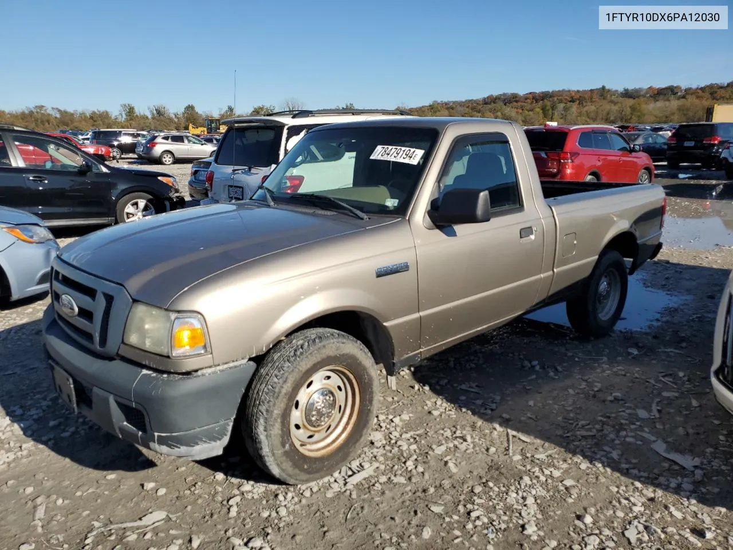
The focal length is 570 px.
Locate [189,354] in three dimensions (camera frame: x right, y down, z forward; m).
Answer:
(-0.78, 0.35, 2.53)

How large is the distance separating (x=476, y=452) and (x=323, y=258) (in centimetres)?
150

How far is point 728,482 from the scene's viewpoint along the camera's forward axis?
3.09m

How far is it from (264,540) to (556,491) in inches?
60.0

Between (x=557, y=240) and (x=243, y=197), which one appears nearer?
(x=557, y=240)

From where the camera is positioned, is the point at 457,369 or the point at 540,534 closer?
the point at 540,534

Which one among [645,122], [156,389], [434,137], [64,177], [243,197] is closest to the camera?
[156,389]

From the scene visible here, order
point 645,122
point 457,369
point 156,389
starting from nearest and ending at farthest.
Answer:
1. point 156,389
2. point 457,369
3. point 645,122

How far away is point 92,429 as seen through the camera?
3561 mm

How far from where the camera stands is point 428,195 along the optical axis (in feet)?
11.3

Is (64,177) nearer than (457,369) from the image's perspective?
No

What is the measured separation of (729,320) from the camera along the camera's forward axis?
325 cm

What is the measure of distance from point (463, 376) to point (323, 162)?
1925 millimetres

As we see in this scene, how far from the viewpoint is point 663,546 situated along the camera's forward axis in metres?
2.62

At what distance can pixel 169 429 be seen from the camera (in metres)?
2.52

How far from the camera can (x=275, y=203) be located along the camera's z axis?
3.87 metres

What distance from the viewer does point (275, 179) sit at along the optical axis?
13.9 ft

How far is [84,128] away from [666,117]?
207 feet

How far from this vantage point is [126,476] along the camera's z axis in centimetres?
312

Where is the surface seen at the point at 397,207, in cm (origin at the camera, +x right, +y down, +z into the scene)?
(18, -41, 344)

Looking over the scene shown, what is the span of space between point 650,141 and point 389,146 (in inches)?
948

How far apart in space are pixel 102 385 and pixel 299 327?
3.22 feet

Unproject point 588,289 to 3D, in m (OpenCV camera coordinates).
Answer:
(1.87, 0.12, 4.81)
